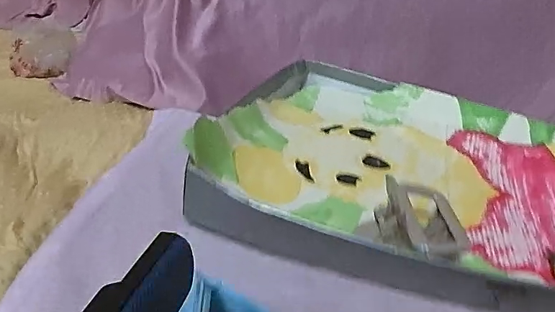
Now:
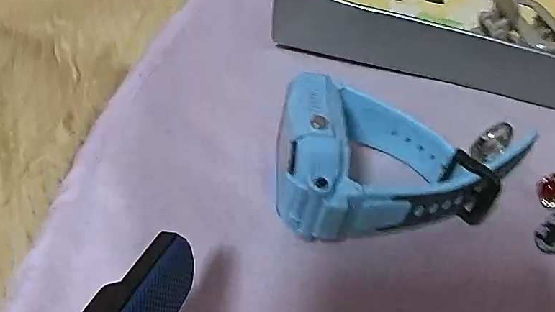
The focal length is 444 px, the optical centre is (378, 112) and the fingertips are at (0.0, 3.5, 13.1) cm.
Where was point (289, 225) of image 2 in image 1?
out of view
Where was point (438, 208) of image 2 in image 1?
out of view
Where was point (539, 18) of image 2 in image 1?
[438, 210]
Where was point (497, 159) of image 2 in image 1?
out of view
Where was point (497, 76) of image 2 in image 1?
[380, 274]
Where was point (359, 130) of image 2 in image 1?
out of view
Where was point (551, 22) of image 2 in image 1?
[448, 216]
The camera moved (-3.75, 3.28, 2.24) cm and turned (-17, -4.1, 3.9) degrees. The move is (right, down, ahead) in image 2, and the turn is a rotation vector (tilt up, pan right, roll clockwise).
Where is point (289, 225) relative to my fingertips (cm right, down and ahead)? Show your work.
Match in image 1: out of view, so can't triangulate
Depth by eye ≈ 13.7 cm
Right of the camera = (x - centre x) · depth / focal length = (289 - 378) · 13.7 / 444 = -2.7 cm
Down from the camera = (y - centre y) · depth / focal length = (225 - 112) · 13.7 / 444 = 3.5 cm
Offset = (right, down, depth) - fingertips = (-2.7, 3.5, 13.7) - (0.0, 3.5, 13.1) = (-2.7, 0.0, 0.6) cm
Between the fingers? maybe
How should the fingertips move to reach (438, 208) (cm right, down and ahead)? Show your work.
Match in image 1: out of view, so can't triangulate
Depth by eye ≈ 14.6 cm
Right of the camera = (x - centre x) · depth / focal length = (438 - 378) · 14.6 / 444 = 2.0 cm
Down from the camera = (y - centre y) · depth / focal length = (208 - 112) · 14.6 / 444 = 3.2 cm
Offset = (right, down, depth) - fingertips = (2.0, 3.2, 14.6) - (0.0, 3.5, 13.1) = (2.0, -0.3, 1.5) cm
Between the fingers? no
